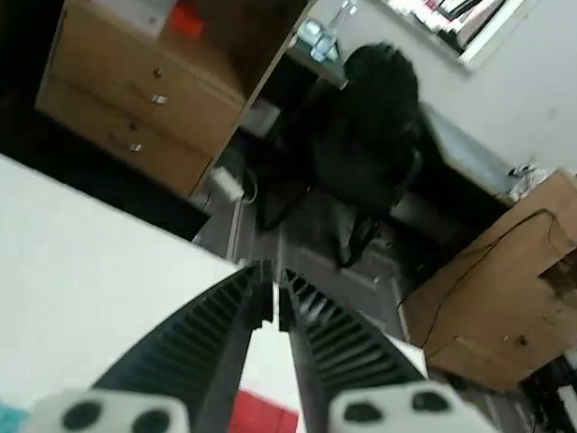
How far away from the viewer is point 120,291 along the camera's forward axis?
465 mm

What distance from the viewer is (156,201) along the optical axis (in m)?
1.16

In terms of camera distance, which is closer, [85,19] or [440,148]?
[85,19]

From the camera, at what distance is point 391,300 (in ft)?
7.01

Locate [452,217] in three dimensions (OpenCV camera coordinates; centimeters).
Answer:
(92.2, 0.8, 235.4)

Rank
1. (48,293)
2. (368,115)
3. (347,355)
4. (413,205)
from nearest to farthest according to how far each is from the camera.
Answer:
(347,355) → (48,293) → (368,115) → (413,205)

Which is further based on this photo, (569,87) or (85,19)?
(569,87)

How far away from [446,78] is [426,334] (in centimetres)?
136.4

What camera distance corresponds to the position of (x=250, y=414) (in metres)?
0.42

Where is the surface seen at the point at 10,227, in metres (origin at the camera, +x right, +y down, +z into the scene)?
(-0.291, 0.011, 0.450)

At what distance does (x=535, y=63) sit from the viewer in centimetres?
218.4

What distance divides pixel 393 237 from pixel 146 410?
2637 mm

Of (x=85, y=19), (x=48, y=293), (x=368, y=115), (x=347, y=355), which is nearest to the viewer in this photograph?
(x=347, y=355)

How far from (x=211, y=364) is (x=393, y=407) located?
38 mm

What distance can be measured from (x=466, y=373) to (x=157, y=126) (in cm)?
169.0

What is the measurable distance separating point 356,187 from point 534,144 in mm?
1303

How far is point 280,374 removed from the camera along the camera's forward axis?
500 mm

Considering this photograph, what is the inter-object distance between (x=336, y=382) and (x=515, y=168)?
2.65 meters

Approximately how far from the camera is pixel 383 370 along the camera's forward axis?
0.09 meters

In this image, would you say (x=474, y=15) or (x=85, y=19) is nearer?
(x=85, y=19)

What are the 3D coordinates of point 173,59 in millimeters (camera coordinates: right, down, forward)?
(-356, -488, 1323)

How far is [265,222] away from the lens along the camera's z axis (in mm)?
1999

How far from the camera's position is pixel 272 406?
0.44 meters
